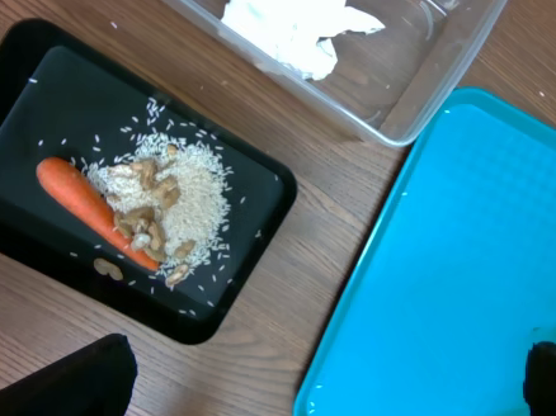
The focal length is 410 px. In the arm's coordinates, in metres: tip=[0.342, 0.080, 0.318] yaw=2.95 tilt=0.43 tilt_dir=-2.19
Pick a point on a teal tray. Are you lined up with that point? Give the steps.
Teal tray: at (517, 223)
Spot straight below the gripper: (271, 225)
Gap right in the picture ≈ 0.271 m
Gap up in the picture ≈ 0.000 m
Picture right, in the arm's axes = (cos(yaw), sin(yaw)) = (cos(2.95), sin(2.95)) = (-0.982, 0.190)
Picture up, in the arm's axes = (-sin(yaw), cos(yaw)) = (-0.190, -0.982)
Move = gap right * picture right + gap up * picture up = 0.271 * (-0.982, 0.190) + 0.000 * (-0.190, -0.982) = (-0.266, 0.051) m
Target = tip + move = (0.342, 0.080) + (-0.266, 0.051) = (0.076, 0.131) m
Length of the move = sqrt((-0.266)^2 + 0.051^2) = 0.271 m
Lined up (within 0.02 m)? 0.271 >= 0.02, so no
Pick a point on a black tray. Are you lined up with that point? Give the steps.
Black tray: at (52, 95)
Spot straight below the gripper: (271, 225)
Gap right in the picture ≈ -0.196 m
Gap up in the picture ≈ 0.119 m
Picture right, in the arm's axes = (cos(yaw), sin(yaw)) = (cos(2.95), sin(2.95)) = (-0.982, 0.190)
Picture up, in the arm's axes = (-sin(yaw), cos(yaw)) = (-0.190, -0.982)
Move = gap right * picture right + gap up * picture up = -0.196 * (-0.982, 0.190) + 0.119 * (-0.190, -0.982) = (0.170, -0.154) m
Target = tip + move = (0.342, 0.080) + (0.170, -0.154) = (0.512, -0.074) m
Length of the move = sqrt(0.170^2 + (-0.154)^2) = 0.229 m
Lined up (within 0.02 m)? 0.229 >= 0.02, so no
